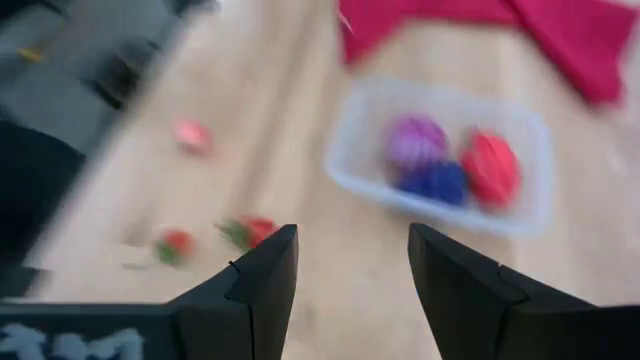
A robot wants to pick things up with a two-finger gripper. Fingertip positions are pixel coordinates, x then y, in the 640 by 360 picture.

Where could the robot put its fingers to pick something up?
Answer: [[450, 221], [464, 140]]

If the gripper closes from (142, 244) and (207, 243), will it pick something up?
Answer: Yes

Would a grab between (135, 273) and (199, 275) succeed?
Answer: No

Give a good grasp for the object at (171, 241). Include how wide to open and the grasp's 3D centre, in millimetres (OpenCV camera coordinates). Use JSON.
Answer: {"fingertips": [[143, 247], [204, 247]], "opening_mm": 58, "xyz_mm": [-134, 61, 289]}

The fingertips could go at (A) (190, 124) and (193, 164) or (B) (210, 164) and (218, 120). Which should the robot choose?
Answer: A

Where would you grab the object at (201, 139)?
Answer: [[193, 164], [204, 121]]

